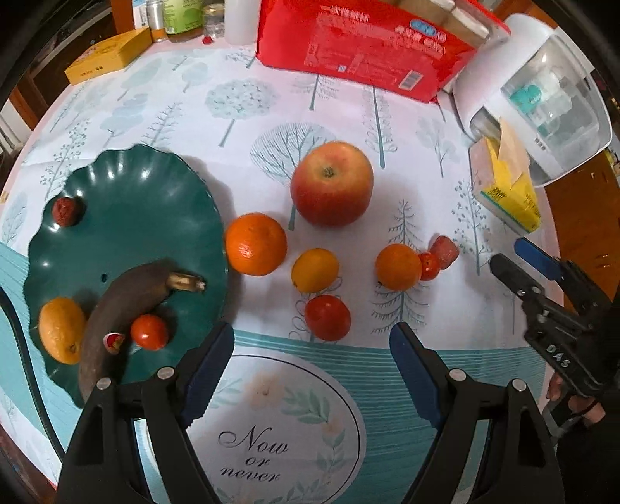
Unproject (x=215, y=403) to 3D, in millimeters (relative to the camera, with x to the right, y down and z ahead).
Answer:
(-74, 111, 156)

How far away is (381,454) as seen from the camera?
0.169 meters

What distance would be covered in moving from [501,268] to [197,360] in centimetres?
20.0

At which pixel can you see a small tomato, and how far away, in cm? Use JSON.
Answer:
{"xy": [429, 266], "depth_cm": 19.3}

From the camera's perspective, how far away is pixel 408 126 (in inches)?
10.38

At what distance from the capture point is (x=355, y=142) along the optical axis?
0.774ft

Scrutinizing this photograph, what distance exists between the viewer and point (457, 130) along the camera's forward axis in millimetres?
294

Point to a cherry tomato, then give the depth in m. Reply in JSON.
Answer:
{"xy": [149, 332], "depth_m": 0.133}

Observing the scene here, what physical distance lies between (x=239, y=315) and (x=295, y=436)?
4.47 inches

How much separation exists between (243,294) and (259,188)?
0.305 feet

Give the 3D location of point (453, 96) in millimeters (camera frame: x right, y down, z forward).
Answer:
(294, -340, 330)

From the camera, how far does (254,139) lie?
21.2cm

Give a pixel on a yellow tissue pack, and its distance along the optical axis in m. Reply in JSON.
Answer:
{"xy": [508, 190], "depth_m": 0.218}

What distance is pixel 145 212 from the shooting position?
17.0 cm

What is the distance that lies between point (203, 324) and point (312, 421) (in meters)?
0.118

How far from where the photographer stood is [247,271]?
0.161 m

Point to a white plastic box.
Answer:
(543, 101)

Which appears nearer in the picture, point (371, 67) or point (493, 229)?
point (371, 67)

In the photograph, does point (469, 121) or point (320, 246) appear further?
point (469, 121)

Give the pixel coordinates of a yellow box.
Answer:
(104, 60)

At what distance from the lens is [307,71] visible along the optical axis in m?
0.249

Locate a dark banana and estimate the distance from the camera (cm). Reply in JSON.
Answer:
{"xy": [119, 310], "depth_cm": 12.6}

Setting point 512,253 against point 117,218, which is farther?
point 512,253
